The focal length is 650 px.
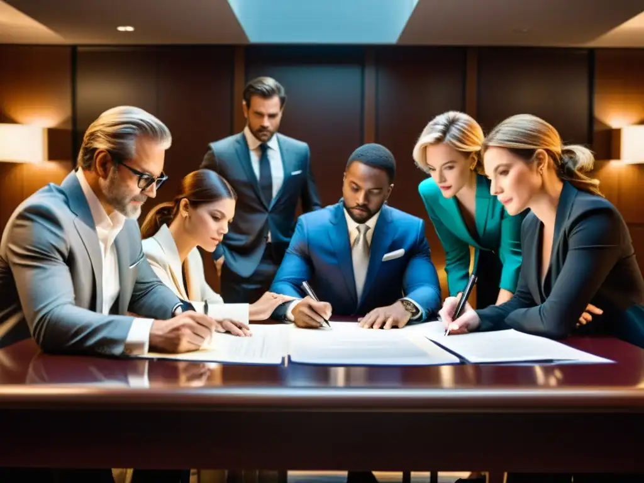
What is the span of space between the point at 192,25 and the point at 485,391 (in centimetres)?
469

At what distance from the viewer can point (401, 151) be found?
593 cm

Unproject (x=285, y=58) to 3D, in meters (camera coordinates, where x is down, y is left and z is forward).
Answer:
(-1.66, 0.33, 5.87)

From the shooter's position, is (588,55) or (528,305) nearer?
(528,305)

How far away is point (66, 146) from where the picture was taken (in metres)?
5.89

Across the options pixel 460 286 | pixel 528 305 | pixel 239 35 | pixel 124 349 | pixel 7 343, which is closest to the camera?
pixel 124 349

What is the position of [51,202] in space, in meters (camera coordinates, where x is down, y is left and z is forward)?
(-0.10, 0.66, 1.58)

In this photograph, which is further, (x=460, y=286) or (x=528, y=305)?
(x=460, y=286)

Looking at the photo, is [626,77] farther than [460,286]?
Yes

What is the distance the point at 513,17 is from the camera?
4.87 m

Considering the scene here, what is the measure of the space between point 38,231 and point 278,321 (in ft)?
2.84

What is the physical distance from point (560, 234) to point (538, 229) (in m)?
0.17

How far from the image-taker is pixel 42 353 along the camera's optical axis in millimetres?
1428

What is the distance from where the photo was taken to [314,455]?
111cm

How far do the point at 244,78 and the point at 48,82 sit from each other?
1.79 metres

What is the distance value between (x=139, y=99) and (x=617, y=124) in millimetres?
4382

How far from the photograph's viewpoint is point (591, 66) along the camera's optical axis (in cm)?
589

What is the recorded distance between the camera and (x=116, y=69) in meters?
5.85

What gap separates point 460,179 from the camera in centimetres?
255

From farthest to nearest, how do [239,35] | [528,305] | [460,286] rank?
[239,35] > [460,286] > [528,305]

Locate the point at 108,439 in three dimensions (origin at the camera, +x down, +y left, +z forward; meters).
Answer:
(0.34, 0.36, 1.10)

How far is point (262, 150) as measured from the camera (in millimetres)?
3959

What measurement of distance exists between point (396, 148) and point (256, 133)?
91.8 inches
